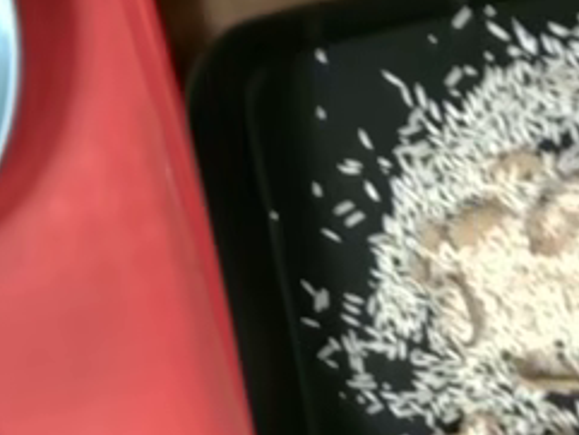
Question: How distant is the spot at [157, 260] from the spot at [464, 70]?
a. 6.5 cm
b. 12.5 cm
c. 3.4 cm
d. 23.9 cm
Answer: b

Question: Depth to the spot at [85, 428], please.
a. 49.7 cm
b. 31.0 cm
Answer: b

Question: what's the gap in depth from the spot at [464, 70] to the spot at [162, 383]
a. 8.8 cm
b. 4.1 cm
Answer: b

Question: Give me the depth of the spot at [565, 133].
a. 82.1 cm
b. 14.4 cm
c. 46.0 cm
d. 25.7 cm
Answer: d

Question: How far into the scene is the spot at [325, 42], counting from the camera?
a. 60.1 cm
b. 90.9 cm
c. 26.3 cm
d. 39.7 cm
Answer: c

